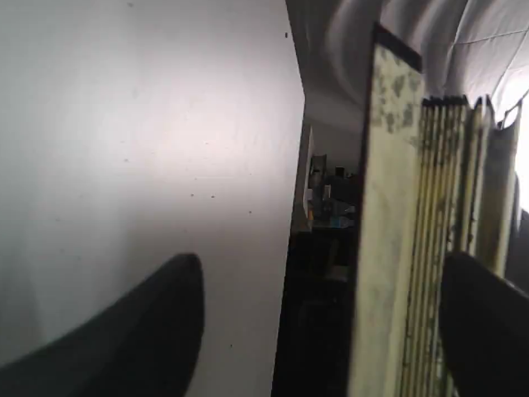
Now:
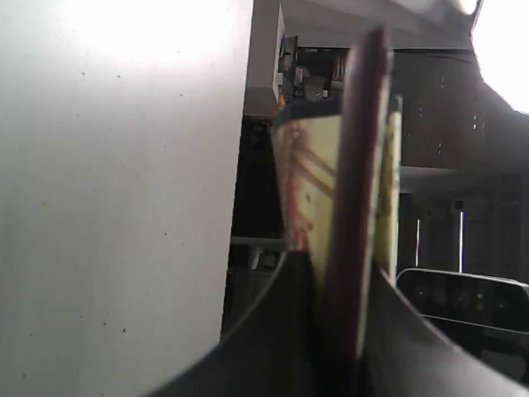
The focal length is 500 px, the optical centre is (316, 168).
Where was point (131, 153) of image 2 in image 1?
[214, 266]
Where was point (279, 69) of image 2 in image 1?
[309, 185]
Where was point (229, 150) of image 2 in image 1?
[279, 264]
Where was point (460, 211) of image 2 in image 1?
hidden
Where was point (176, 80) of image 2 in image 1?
[247, 200]
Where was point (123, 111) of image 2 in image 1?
[212, 228]
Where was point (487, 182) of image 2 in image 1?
hidden
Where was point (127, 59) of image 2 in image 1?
[218, 184]
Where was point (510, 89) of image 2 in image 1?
out of view
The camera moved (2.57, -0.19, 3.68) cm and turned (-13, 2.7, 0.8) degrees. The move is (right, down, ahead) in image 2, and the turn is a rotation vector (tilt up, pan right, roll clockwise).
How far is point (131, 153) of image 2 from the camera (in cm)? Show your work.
Match in image 1: (214, 266)
Lens distortion: small
Without the rotation = (214, 266) rotated by (13, -2.7, -0.8) degrees = (192, 153)
Shift in x = 192 - 131 = 61 px
Pixels from centre = 192 - 316 = -124 px
Depth = (focal length * move right - pixels from centre * move ahead) / shift = (500 * 2.57 - (-124) * 3.68) / 61 = (1285 - (-456.32)) / 61 = 1741.32 / 61 = 28.5 cm
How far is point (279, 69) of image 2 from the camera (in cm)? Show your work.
Match in image 1: (309, 185)
Lens distortion: small
Without the rotation = (309, 185) rotated by (13, -2.7, -0.8) degrees = (284, 71)
Shift in x = 284 - 279 = 5 px, too small to triangulate
Estimated depth: about 268.3 cm
